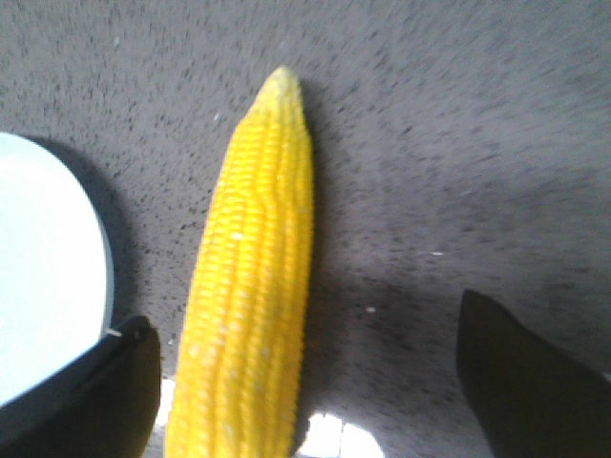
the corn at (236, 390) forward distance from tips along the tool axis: 1.6 in
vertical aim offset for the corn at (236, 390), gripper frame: 1.9 in down
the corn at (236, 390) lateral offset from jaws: 1.1 in to the left
